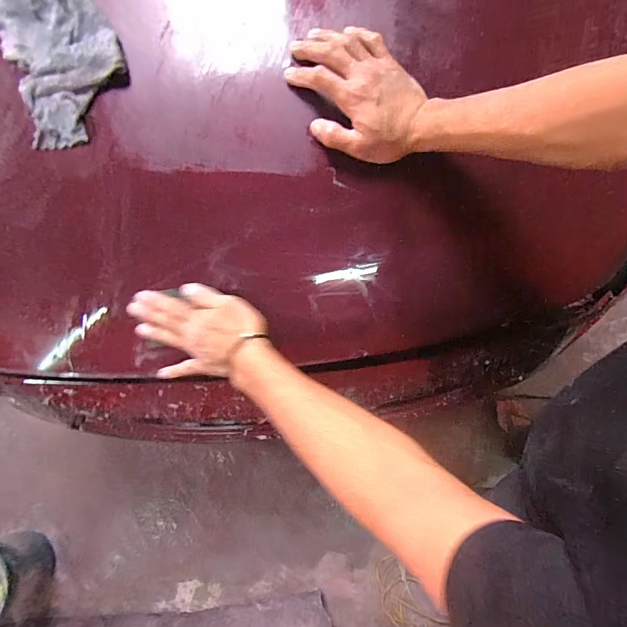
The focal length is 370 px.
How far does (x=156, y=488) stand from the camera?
121.7 centimetres

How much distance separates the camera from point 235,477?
123.0 cm

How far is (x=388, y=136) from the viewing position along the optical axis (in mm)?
443

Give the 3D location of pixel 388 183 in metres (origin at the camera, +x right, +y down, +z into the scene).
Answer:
(0.099, -0.165, 0.480)

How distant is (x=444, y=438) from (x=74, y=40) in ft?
4.34

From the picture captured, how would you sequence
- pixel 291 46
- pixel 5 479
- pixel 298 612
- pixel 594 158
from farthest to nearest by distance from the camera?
pixel 5 479, pixel 298 612, pixel 291 46, pixel 594 158

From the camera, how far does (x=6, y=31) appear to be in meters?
0.48

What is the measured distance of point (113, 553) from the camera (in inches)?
43.79

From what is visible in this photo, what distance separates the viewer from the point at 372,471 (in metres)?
0.28

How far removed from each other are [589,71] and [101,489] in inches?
58.42

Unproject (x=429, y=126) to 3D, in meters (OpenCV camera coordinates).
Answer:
(0.129, -0.203, 0.411)

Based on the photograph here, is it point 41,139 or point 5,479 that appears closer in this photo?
point 41,139

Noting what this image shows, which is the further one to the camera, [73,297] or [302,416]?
[73,297]

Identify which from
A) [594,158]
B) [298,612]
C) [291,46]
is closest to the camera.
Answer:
[594,158]

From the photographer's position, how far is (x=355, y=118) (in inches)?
17.45

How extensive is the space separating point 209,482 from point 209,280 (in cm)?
95.8

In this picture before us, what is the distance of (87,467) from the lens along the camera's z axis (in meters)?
1.21

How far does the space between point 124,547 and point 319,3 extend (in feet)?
4.59

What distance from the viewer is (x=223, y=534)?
3.872ft

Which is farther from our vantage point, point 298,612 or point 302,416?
point 298,612

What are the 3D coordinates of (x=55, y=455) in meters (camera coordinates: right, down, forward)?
(-0.814, 0.459, 1.207)

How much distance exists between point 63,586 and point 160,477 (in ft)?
1.19
